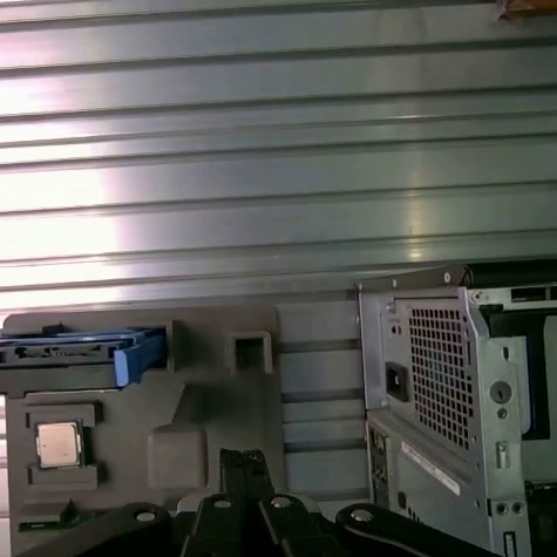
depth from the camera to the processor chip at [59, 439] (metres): 0.35
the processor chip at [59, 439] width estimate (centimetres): 3
